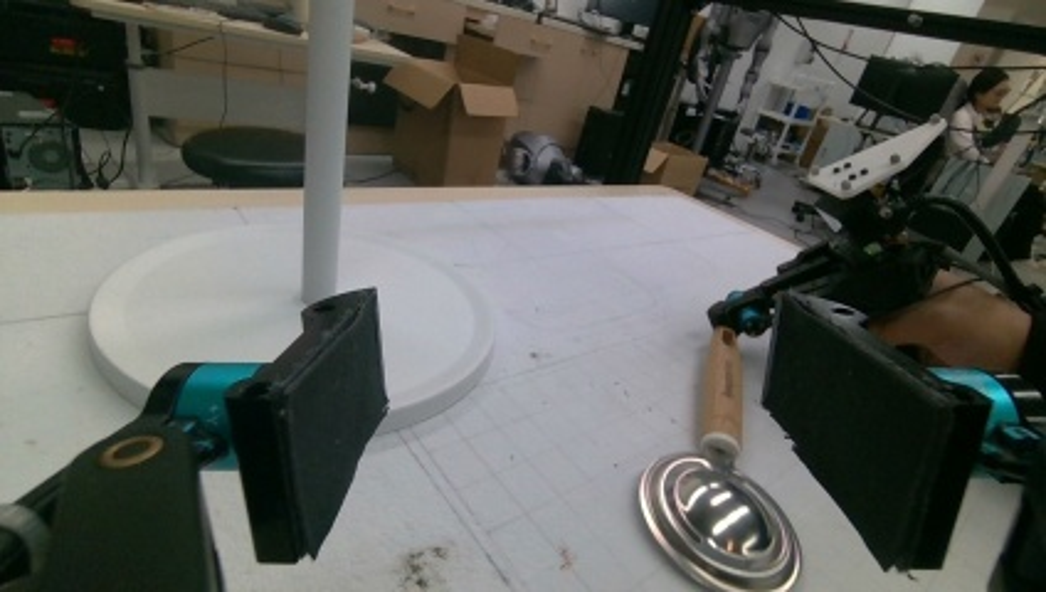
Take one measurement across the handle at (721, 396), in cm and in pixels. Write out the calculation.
Actual span ≈ 2.2 cm
Opposite edges: (701, 396), (740, 397)
Span in the image = sqrt((740 - 701)^2 + (397 - 396)^2) = 39 px
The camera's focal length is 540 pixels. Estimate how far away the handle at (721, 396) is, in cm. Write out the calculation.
Distance from the camera = focal length * actual span / span in the image = 540 * 2.2 / 39 = 30.5 cm
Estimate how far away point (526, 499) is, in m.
0.232
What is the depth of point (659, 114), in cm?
154.4
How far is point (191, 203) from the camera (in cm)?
41.1
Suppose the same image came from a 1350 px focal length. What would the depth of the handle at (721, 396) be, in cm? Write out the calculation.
Distance from the camera = focal length * actual span / span in the image = 1350 * 2.2 / 39 = 76.2 cm
